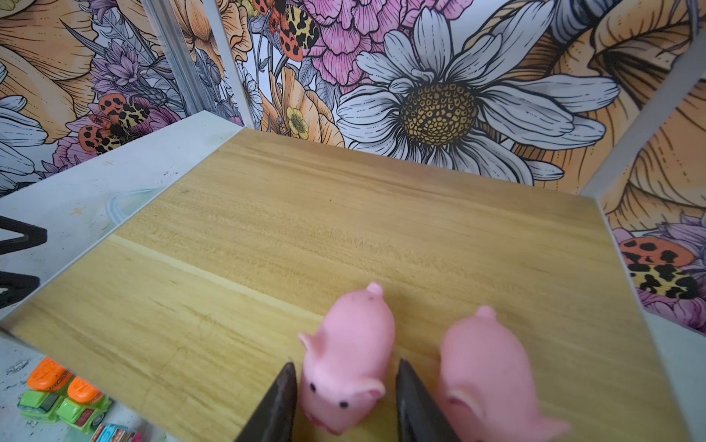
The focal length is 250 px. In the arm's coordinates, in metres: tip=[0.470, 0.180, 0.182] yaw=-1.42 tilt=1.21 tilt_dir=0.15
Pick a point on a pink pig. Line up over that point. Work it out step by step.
Pink pig: pixel (351, 387)
Going straight down, the gripper lands at: (343, 375)
Error right in the image: about 0.003 m
Error up in the image: about -0.008 m
Image right, in the arm's axes = (cos(yaw), sin(yaw)) = (cos(-1.42), sin(-1.42)) = (0.150, -0.989)
Image up, in the arm's axes = (-sin(yaw), cos(yaw)) = (0.989, 0.150)
Move = error right * image right + error up * image up = 0.003 * (0.150, -0.989) + (-0.008) * (0.989, 0.150) = (-0.007, -0.004) m
Goal = tip + move = (0.470, 0.180) + (-0.007, -0.004) = (0.463, 0.176) m
Distance to move = sqrt((-0.007)^2 + (-0.004)^2) = 0.008 m
Lined up before the move (within 0.02 m)? 0.008 < 0.02, so yes
